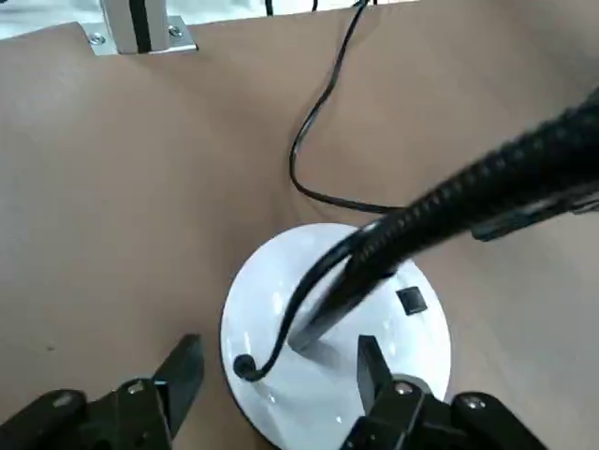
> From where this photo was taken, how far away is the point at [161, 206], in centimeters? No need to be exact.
I'd estimate 23 centimeters.
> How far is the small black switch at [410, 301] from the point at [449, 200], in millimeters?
The distance is about 179 millimeters.
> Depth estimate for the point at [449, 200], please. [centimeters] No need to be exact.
I'd estimate 6 centimeters.
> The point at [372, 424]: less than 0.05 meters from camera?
no
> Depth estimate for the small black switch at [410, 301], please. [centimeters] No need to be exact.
Roughly 23 centimeters from the viewpoint.
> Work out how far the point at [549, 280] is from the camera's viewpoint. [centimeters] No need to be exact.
Close to 28 centimeters.
